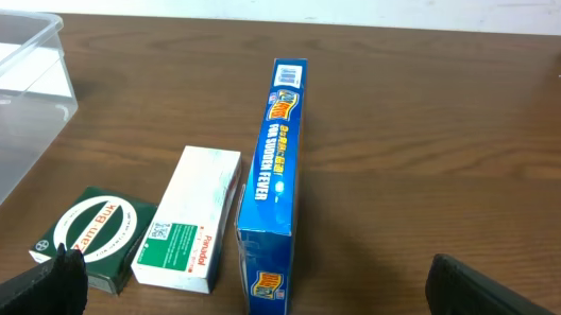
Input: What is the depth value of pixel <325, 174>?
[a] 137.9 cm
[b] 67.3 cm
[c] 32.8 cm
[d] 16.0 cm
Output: c
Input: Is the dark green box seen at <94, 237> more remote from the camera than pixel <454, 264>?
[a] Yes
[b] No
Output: a
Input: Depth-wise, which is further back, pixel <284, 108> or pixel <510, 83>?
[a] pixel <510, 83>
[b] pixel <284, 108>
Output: a
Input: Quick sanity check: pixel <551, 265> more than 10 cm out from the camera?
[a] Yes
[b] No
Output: a
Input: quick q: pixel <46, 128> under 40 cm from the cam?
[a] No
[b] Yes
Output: b
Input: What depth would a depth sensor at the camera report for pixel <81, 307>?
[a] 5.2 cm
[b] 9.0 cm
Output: b
